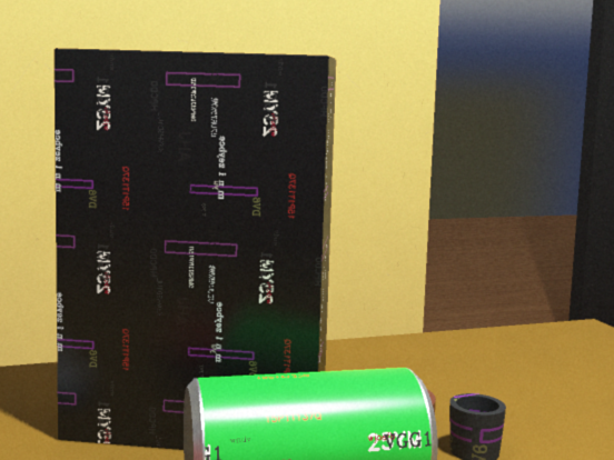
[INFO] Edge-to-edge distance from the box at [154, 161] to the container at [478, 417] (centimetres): 7.7 cm
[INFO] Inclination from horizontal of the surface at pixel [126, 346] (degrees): 90 deg
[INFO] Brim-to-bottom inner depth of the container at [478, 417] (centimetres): 2.8 cm
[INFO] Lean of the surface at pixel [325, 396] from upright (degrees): 61 deg
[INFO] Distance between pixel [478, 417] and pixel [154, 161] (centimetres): 23.5 cm
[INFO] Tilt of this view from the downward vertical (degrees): 80 deg
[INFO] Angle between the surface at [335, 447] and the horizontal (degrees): 74 deg
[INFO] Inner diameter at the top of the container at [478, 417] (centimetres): 2.5 cm
